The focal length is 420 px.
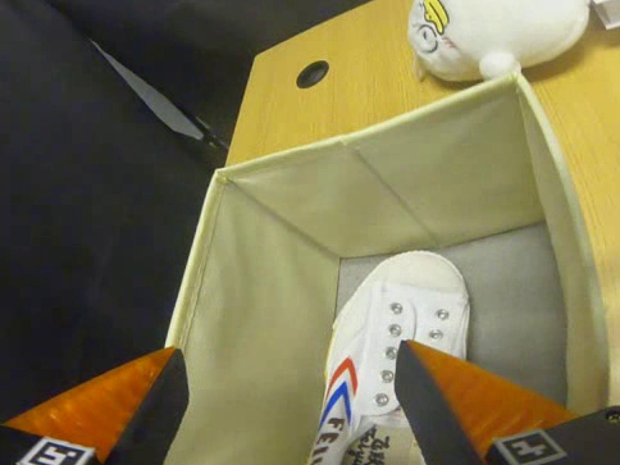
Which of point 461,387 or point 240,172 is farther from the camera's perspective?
point 240,172

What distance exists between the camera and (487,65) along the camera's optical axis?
1.050 feet

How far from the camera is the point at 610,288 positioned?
0.23m

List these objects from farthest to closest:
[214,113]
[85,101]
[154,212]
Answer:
[214,113]
[154,212]
[85,101]

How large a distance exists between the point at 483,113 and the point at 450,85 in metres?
0.27

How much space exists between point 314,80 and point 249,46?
282mm

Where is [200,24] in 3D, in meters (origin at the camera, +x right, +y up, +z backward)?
(-0.214, 0.466, -0.713)

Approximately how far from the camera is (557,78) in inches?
12.74

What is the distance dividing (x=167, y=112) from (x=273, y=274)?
80.3 centimetres

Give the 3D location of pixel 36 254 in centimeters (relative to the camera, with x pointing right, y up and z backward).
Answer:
(-47.9, -5.7, -63.0)

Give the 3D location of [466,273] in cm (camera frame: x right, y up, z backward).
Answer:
(11.5, -3.6, -29.4)

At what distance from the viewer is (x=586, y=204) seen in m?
0.27

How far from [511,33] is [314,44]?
16.37 inches

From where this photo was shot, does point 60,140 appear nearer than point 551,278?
No

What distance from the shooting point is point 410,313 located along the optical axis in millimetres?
269

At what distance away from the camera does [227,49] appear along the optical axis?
774 mm

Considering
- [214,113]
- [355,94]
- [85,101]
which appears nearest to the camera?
[355,94]

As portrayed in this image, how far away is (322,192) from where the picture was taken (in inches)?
10.46

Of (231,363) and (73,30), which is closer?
(231,363)

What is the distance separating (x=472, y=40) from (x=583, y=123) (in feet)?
0.42

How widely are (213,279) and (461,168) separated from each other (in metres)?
0.16

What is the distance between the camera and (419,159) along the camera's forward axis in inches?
8.74

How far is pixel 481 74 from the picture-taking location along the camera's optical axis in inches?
13.61
